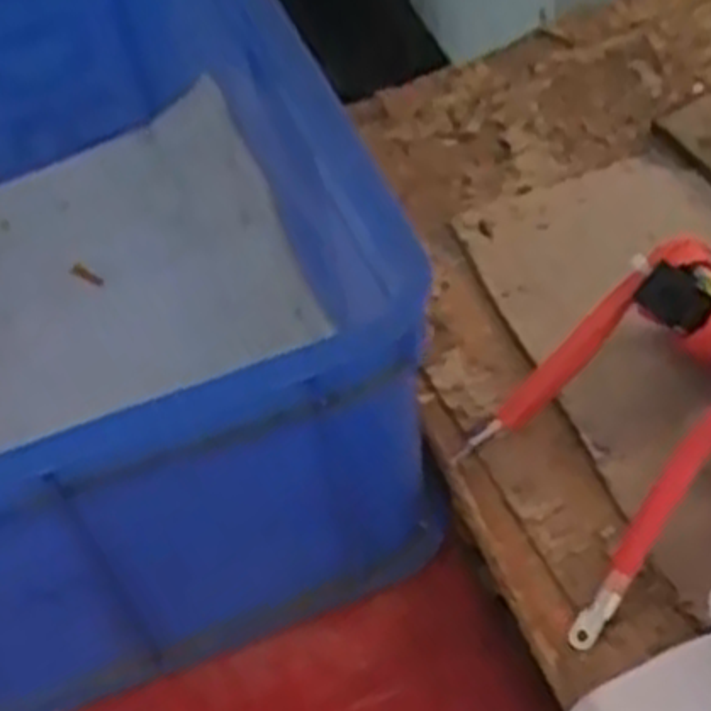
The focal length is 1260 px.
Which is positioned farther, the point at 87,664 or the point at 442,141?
the point at 442,141

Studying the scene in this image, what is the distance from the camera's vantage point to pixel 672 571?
619 millimetres

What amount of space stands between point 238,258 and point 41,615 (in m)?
0.324

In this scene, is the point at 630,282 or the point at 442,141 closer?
the point at 630,282

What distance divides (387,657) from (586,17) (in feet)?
1.622

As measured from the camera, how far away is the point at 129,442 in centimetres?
53.7

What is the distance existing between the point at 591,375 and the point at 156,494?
257 millimetres

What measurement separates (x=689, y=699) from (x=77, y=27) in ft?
1.822

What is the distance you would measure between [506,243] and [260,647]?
291 millimetres

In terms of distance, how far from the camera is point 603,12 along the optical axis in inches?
35.65

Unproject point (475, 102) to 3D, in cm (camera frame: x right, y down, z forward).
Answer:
(8.2, -16.8, 86.2)

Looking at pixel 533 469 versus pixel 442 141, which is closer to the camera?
pixel 533 469

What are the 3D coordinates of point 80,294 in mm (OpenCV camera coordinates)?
(-181, -39, 860)

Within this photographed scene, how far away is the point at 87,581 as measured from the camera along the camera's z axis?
0.604 metres

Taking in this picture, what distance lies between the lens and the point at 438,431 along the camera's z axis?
27.62 inches

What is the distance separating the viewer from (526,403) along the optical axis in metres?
0.675

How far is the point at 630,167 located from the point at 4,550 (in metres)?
0.464

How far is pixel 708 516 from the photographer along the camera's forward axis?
2.034 ft

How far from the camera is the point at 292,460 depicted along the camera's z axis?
576 mm

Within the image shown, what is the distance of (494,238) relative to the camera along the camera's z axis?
0.787 meters

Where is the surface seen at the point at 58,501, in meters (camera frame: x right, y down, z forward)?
(-0.126, 0.063, 0.547)
